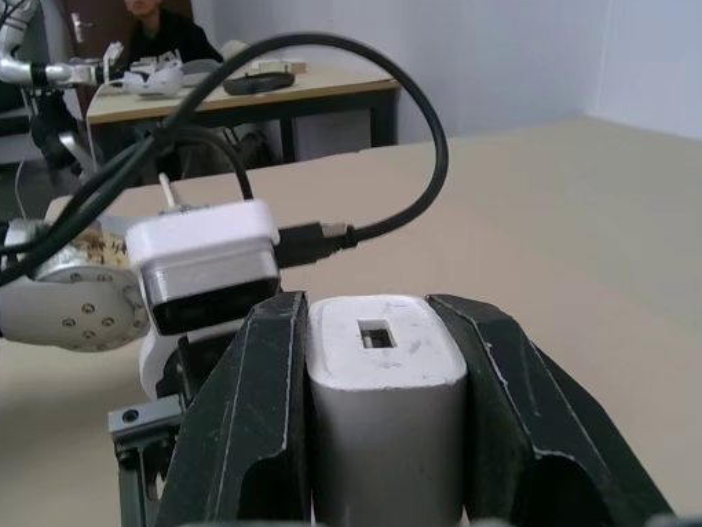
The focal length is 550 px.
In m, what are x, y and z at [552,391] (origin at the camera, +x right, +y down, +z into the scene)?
(0.024, 0.015, 0.066)

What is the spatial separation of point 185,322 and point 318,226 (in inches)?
2.31

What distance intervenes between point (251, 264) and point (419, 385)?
11.0cm

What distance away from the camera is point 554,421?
0.063m

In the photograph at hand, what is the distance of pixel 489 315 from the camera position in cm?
8.2

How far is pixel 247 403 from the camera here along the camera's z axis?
63 mm

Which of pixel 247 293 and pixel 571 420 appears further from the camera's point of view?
pixel 247 293

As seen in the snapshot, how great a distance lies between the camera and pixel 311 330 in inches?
3.28

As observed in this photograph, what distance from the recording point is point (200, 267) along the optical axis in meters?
0.167

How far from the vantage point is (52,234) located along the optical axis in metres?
0.185

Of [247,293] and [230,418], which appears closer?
[230,418]

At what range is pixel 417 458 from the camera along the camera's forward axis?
0.241ft

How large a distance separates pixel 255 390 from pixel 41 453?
0.880 feet

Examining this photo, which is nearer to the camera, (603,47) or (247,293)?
(247,293)

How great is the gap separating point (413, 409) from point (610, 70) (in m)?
0.925

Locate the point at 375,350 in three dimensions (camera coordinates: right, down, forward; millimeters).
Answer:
(3, 12, 78)

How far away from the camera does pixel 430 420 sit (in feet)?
0.237

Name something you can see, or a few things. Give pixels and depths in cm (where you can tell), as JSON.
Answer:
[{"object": "person", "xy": [153, 13]}, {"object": "white charger", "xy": [384, 385], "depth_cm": 7.0}]
